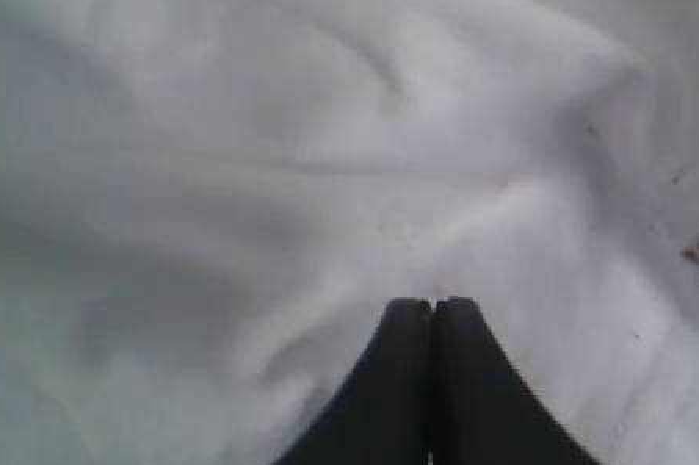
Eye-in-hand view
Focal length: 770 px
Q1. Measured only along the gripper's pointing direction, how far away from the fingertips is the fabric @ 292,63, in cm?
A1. ~8.6 centimeters

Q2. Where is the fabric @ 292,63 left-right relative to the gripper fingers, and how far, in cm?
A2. left 3.3 centimeters

